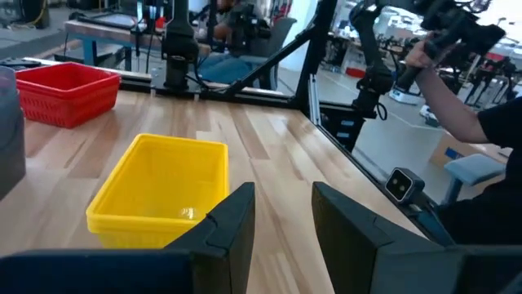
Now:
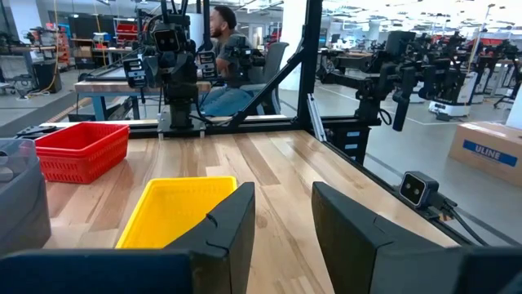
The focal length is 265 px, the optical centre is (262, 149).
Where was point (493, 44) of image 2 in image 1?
[494, 59]
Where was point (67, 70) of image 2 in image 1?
[57, 6]
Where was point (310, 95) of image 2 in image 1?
[312, 76]
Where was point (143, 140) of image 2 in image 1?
[133, 93]
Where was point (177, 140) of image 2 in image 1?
[170, 98]
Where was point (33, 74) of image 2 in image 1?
[18, 4]
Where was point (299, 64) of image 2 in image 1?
[307, 41]
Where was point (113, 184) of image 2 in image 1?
[97, 133]
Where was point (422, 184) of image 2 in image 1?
[408, 182]
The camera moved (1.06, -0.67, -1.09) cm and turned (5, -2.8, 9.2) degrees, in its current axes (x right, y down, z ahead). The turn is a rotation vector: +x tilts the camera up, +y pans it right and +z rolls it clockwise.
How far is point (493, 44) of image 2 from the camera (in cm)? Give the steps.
Match in image 1: (494, 59)
Lens distortion: small
Without the rotation = (494, 59) rotated by (-5, 2.8, -9.2) degrees = (494, 44)
Disparity in x = 494 − 493 = 1 px, too small to triangulate
Depth ≈ 390.6 cm
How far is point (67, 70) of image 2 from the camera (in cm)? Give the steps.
Match in image 1: (57, 6)
Lens distortion: small
Without the rotation = (57, 6) rotated by (-5, 2.8, -9.2) degrees = (67, 70)
Disparity in x = 67 − 67 = 0 px, too small to triangulate
Depth ≈ 413.7 cm
